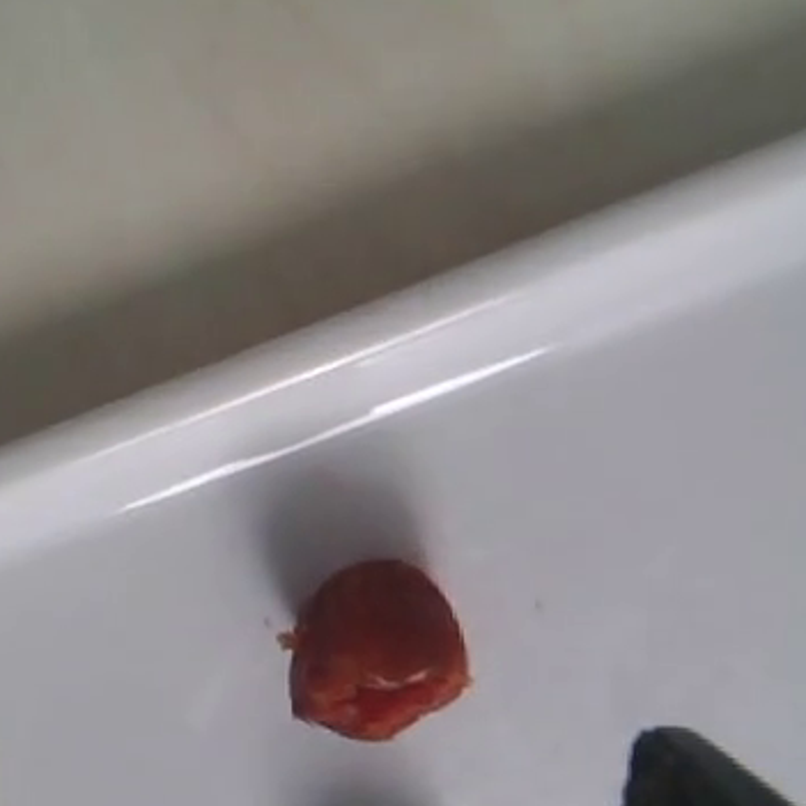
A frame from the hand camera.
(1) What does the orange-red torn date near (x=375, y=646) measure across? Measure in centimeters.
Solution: Approximately 2.7cm.
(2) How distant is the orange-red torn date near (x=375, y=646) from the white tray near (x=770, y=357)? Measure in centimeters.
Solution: I'd say 7.4cm.
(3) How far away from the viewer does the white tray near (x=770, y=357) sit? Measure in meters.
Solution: The white tray near (x=770, y=357) sits about 0.171m away.
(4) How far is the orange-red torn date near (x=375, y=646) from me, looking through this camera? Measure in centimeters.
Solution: It's 16.2cm away.
